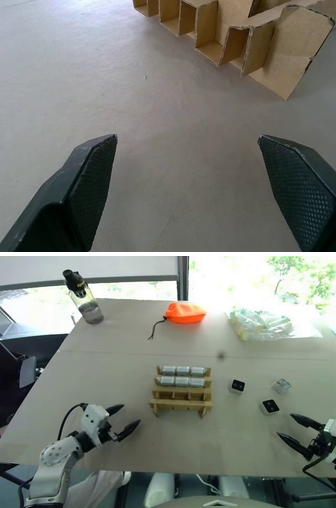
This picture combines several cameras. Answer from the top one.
Between the spot at pixel (301, 24) and the tray at (273, 62), the distance is 3 cm.
From where the picture was taken, the tray at (273, 62) is about 14 cm away.
From the camera's viewpoint, the farther of the spot at pixel (235, 58) and the spot at pixel (301, 24) is the spot at pixel (235, 58).
When the spot at pixel (318, 214) and the spot at pixel (33, 110) are compared by camera distance, the farther is the spot at pixel (33, 110).
In this photo, of the spot at pixel (220, 184) and the spot at pixel (98, 68), the more distant one is the spot at pixel (98, 68).
